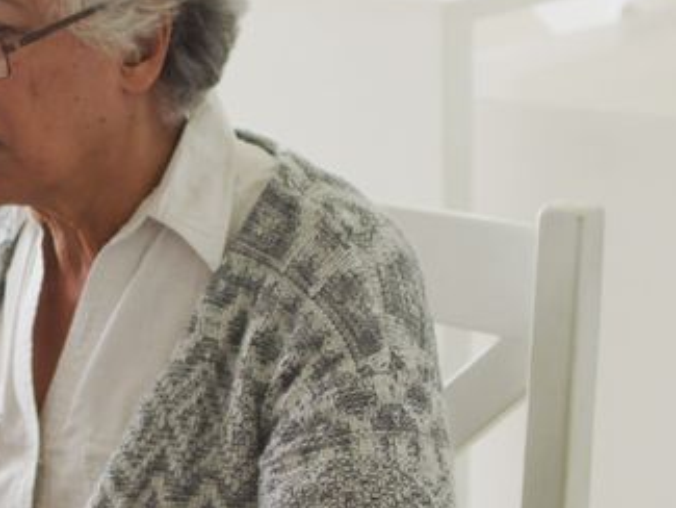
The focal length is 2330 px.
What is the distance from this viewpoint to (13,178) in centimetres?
160

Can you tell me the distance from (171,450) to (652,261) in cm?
133

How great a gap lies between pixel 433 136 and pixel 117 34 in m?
1.10

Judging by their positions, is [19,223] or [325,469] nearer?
[325,469]

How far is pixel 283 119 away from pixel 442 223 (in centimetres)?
98

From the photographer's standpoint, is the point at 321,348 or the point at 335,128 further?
the point at 335,128

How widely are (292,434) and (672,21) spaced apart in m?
2.15

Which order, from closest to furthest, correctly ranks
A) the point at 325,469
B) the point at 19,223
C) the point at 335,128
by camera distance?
the point at 325,469 < the point at 19,223 < the point at 335,128

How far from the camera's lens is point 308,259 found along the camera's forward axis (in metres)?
1.55

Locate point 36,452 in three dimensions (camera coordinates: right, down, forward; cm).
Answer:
(-21, 14, 165)

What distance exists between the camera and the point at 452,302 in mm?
1829

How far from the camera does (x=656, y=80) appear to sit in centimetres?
302

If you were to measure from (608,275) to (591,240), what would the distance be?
1.11m

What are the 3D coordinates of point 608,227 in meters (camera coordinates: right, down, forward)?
(0.31, -0.03, 2.78)

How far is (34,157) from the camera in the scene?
1594 mm

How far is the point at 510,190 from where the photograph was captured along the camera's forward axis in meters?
2.86

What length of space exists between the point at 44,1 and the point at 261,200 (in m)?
0.20

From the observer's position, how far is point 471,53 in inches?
107

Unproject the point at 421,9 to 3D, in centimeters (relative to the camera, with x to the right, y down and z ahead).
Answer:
(9, -27, 265)

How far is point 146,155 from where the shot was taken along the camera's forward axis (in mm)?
1640

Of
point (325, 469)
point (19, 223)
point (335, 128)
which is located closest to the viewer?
point (325, 469)

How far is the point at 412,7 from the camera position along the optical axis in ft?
8.71
